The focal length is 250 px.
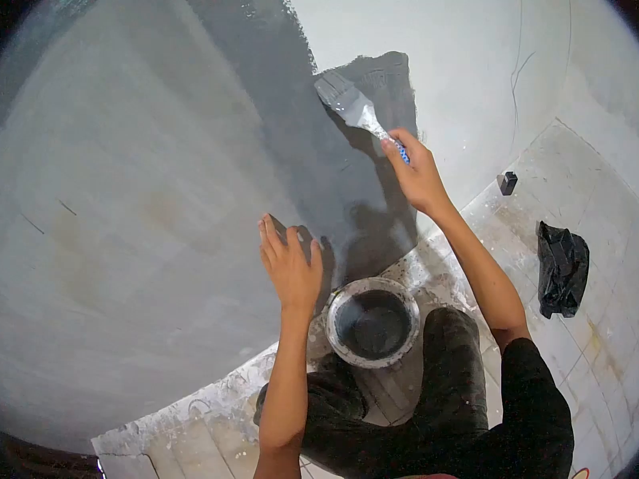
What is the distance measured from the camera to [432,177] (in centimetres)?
31.6

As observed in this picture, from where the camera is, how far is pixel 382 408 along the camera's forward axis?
2.278 ft

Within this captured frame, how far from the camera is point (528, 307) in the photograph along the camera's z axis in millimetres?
669

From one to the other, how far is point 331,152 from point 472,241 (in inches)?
11.49

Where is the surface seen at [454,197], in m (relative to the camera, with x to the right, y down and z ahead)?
(0.597, -0.192, 0.961)

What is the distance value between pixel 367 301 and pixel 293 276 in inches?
24.03

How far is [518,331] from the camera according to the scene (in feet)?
0.865

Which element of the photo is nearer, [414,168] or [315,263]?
[414,168]

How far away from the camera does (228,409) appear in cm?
82.3

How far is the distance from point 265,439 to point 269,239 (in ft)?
1.148

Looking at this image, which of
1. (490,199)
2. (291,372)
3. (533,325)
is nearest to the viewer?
(291,372)

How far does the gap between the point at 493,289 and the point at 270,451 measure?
1.403 feet

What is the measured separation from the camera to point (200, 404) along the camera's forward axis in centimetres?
84.6

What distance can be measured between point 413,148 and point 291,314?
0.321m

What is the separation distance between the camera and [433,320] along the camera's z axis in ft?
2.052

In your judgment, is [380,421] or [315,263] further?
[380,421]

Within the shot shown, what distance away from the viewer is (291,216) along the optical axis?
507 mm

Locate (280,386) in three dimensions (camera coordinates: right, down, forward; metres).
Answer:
(-0.063, 0.234, 0.339)

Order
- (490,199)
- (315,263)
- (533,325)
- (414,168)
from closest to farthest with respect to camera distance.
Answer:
1. (414,168)
2. (315,263)
3. (533,325)
4. (490,199)

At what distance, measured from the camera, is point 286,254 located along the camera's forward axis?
1.408 ft

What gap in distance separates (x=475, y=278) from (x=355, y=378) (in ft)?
2.076

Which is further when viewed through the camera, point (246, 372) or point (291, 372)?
point (246, 372)

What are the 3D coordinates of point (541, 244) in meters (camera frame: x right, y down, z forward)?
(0.929, 0.010, 0.709)
